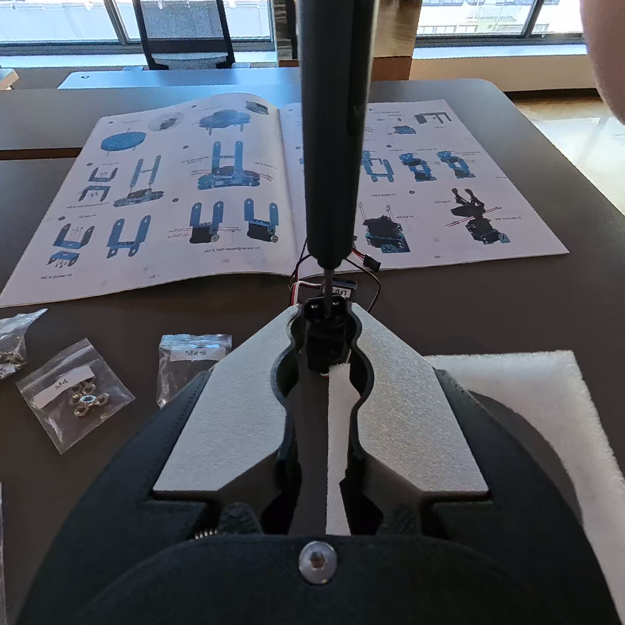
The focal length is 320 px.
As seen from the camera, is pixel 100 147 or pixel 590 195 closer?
pixel 590 195

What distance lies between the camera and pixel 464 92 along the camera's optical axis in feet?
1.446

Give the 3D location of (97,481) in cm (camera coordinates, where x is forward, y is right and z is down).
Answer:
(6.6, -4.4, 3.5)

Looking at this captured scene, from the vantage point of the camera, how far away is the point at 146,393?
0.184 meters

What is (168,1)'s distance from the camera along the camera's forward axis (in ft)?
5.919

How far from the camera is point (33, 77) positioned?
8.734 ft

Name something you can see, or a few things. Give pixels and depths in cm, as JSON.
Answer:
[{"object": "small black servo motor", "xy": [324, 337], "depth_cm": 15.4}, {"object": "white foam sheet", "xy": [547, 410], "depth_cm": 16.8}, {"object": "dark table", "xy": [568, 310], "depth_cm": 21.2}, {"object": "screwdriver handle", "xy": [334, 118], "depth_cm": 7.5}, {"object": "open instruction booklet", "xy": [192, 193], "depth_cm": 28.8}]

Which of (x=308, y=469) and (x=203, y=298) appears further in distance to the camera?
(x=203, y=298)

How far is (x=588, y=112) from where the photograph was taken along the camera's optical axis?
2894 millimetres

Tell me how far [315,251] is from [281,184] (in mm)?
222

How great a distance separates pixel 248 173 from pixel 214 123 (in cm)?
10.5

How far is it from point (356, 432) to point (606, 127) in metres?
3.923

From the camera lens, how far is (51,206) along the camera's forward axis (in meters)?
0.298

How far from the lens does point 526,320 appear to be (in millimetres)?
208

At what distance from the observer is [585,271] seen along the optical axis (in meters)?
0.234

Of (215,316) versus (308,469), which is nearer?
(308,469)

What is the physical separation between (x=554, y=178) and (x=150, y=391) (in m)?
0.389

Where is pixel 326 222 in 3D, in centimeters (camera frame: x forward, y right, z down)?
(9.5, 0.4, -2.5)
